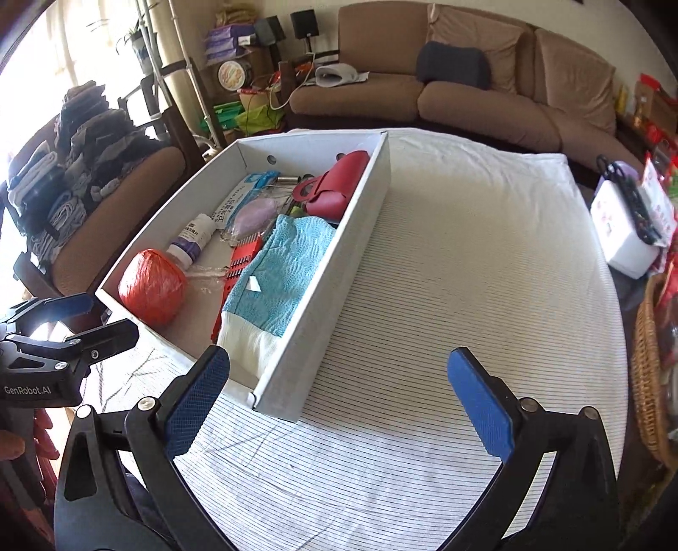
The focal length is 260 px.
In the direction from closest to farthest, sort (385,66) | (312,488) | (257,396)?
(257,396)
(312,488)
(385,66)

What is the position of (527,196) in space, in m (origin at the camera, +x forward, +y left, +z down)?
(0.399, -0.378, -0.156)

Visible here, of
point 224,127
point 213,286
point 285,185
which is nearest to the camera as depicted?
point 213,286

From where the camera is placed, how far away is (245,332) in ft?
0.858

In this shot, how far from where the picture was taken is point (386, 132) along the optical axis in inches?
14.11

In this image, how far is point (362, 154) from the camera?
374 millimetres

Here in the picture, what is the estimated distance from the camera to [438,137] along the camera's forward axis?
0.548m

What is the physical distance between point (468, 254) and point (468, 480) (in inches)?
11.38

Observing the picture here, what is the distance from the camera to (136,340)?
0.399ft

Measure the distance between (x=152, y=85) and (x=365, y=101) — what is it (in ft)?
3.352

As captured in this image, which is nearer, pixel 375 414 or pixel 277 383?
pixel 277 383

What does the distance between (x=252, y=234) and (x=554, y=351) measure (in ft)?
1.412

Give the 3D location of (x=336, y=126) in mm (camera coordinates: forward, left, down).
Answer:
(1086, -1, -693)

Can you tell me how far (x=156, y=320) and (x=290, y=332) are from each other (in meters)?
0.222

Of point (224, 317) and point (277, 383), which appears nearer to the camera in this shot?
point (277, 383)

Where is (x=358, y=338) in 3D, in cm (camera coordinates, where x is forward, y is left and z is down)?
(28.5, -2.5, 7.2)

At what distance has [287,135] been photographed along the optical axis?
414 mm

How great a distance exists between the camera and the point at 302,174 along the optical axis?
0.475 metres

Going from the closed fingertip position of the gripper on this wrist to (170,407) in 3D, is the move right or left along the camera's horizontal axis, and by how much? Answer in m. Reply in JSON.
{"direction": "left", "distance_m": 0.053}

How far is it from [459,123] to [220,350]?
1112 millimetres

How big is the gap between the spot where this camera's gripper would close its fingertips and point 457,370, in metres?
0.060

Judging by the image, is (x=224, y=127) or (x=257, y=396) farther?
(x=224, y=127)

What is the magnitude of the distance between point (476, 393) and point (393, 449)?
179mm

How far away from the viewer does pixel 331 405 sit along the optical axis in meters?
0.243

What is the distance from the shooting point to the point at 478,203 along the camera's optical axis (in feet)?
1.309

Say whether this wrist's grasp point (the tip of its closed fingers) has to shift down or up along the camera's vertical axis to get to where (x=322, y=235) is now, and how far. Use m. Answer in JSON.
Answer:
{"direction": "up", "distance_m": 0.083}

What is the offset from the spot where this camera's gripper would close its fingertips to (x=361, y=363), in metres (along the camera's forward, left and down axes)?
(0.137, -0.025, 0.059)
